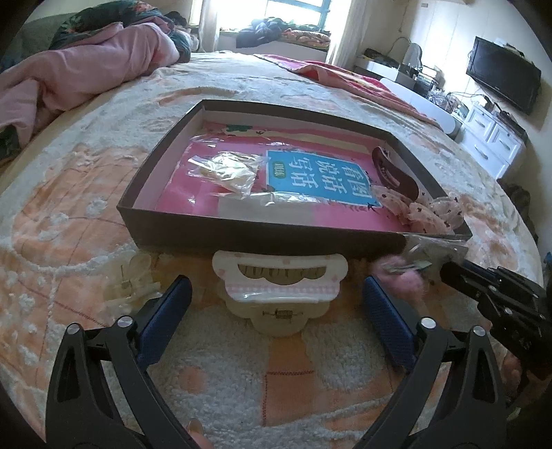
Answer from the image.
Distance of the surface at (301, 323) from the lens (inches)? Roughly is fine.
About 4 inches.

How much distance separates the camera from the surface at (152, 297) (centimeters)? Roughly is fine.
It's roughly 9 centimeters from the lens.

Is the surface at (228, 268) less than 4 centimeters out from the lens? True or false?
false

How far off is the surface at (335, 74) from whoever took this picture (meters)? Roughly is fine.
0.62 meters or so.

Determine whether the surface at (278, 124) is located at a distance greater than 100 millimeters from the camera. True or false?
true

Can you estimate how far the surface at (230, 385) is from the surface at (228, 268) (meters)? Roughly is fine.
Close to 0.06 meters.

